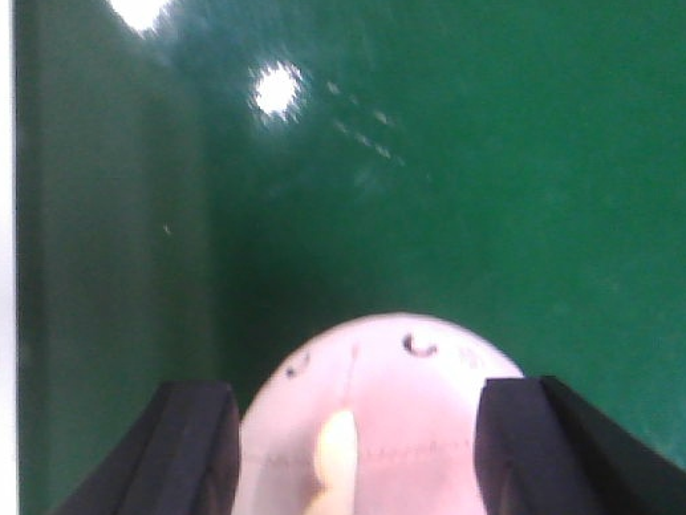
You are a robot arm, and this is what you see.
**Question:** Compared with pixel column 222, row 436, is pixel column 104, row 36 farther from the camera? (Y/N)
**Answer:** Y.

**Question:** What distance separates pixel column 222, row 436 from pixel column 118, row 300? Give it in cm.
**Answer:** 12.3

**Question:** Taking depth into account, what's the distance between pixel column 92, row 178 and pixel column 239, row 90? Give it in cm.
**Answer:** 5.6

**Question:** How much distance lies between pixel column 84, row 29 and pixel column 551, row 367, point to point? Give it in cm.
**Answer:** 18.8

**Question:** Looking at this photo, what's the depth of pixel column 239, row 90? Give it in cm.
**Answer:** 21.7

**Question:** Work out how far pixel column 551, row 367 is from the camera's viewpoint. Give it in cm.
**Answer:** 20.2

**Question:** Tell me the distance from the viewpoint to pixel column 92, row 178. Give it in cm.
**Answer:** 21.7

